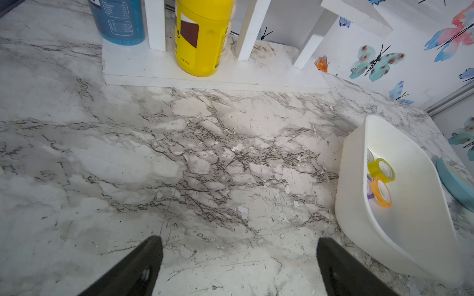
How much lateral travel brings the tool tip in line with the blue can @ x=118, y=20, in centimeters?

left 16.3 cm

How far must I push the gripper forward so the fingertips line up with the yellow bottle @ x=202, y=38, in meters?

roughly 0.200 m

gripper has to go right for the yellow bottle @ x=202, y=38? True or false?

false

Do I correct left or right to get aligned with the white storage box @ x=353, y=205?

right

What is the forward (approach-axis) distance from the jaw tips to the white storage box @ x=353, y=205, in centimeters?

roughly 10.5 cm

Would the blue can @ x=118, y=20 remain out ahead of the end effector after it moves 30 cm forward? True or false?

false

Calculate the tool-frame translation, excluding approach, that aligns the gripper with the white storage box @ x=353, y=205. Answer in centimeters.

right 15.3 cm, down 7.2 cm

